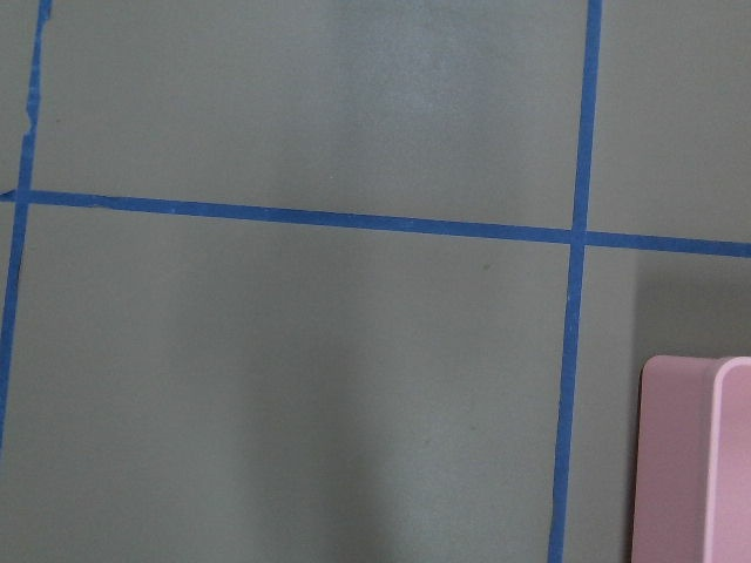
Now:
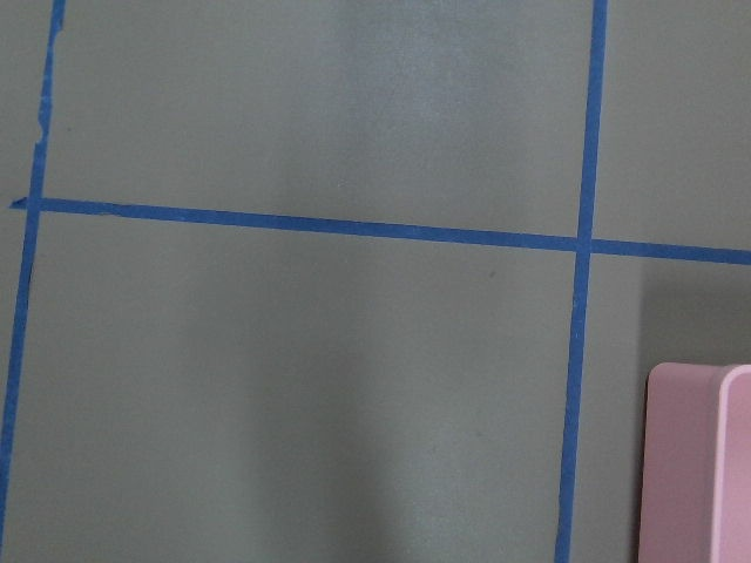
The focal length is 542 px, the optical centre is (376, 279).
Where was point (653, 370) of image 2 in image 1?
[647, 362]
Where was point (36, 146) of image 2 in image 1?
[25, 137]
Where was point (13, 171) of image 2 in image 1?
[1, 163]
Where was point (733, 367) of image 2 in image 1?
[728, 360]
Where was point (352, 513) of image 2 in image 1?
[346, 506]
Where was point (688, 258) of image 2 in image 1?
[682, 250]
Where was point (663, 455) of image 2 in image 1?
[657, 448]
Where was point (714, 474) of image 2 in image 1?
[707, 467]
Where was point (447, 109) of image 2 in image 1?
[441, 100]
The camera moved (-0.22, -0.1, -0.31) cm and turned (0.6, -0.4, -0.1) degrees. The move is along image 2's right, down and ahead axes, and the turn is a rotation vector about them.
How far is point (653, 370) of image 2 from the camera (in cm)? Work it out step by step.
In image 1: (647, 362)
Lens distortion: small
With the camera's turn undone = (647, 362) rotated by (-0.6, 0.4, 0.1) degrees = (652, 369)
Disparity in x = 652 - 653 = -1 px, too small to triangulate
Depth by eye ≈ 37.2 cm
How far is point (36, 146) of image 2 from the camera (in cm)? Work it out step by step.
In image 1: (25, 137)
Lens distortion: small
With the camera's turn undone = (25, 137) rotated by (-0.6, 0.4, 0.1) degrees = (32, 143)
Disparity in x = 32 - 36 = -4 px, too small to triangulate
Depth by eye ≈ 40.3 cm
